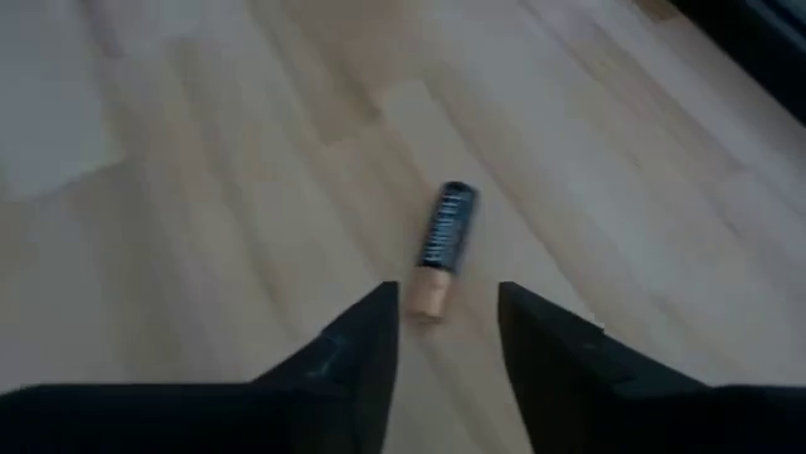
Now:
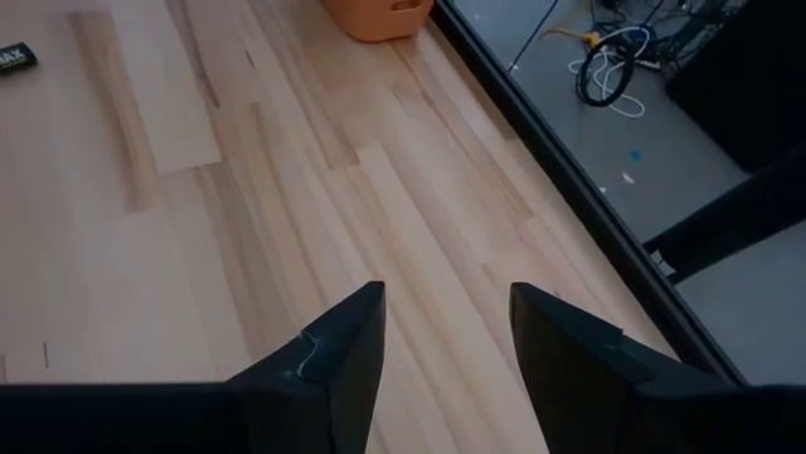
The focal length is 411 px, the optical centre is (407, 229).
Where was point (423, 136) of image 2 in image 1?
[496, 45]
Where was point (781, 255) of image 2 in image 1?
out of view
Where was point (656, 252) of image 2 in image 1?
out of view
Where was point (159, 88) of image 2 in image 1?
[14, 43]
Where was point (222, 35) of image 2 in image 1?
out of view
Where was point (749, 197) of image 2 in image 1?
out of view
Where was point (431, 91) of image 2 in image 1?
out of view
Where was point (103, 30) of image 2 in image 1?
out of view
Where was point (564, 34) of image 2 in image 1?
out of view
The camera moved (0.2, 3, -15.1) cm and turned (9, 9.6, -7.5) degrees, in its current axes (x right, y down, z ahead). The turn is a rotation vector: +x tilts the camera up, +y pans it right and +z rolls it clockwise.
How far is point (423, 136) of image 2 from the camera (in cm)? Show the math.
Same point in image 1: (496, 45)
Lens distortion: small
Without the rotation = (496, 45) rotated by (-9, -9.6, 7.5) degrees = (440, 129)
Disparity in x = 440 - 423 = 17 px
Pixels from centre = 440 - 407 = 33 px
Depth = (focal length × move right - pixels from centre × move ahead) / disparity = (411 × 0.2 - 33 × (-15.1)) / 17 = (82.2 - (-498.3)) / 17 = 580.5 / 17 = 34.1 cm
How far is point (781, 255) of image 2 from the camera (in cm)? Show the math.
Same point in image 1: out of view, so can't triangulate
Estimated depth ≈ 169.0 cm
